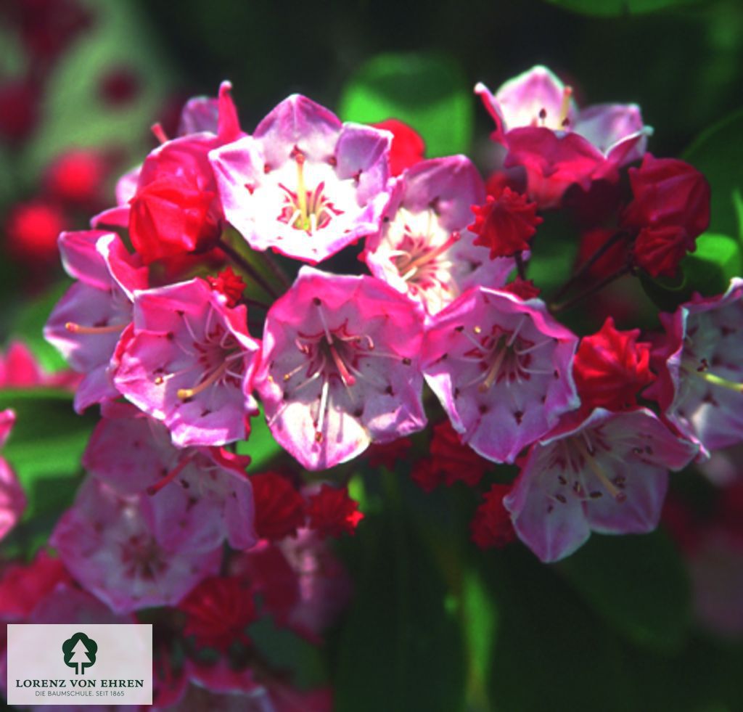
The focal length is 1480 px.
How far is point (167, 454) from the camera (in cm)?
18.1
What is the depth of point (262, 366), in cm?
16.7
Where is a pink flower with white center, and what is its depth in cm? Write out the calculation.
Position in the image: (340, 366)
Endpoints: (327, 466), (352, 277)
Span in the image = sqrt((352 - 327)^2 + (466 - 277)^2) = 191 px
Real span: about 2.2 cm
Depth = focal length * real span / span in the image = 1480 * 2.2 / 191 = 17.0 cm
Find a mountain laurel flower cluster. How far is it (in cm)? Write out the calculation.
Position in the image: (369, 353)
Endpoints: (5, 477), (702, 228)
Span in the image = sqrt((702 - 5)^2 + (477 - 228)^2) = 740 px
Real span: about 8.9 cm
Depth = focal length * real span / span in the image = 1480 * 8.9 / 740 = 17.8 cm
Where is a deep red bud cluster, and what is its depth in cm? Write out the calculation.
Position in the image: (666, 213)
Endpoints: (658, 275), (672, 159)
Span in the image = sqrt((672 - 658)^2 + (275 - 159)^2) = 117 px
Real span: about 1.4 cm
Depth = focal length * real span / span in the image = 1480 * 1.4 / 117 = 17.7 cm
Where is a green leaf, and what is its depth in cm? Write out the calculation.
Position in the image: (635, 587)
Endpoints: (583, 547), (686, 630)
Span in the image = sqrt((686 - 583)^2 + (630 - 547)^2) = 132 px
Real span: about 1.9 cm
Depth = focal length * real span / span in the image = 1480 * 1.9 / 132 = 21.3 cm
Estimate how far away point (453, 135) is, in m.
0.21
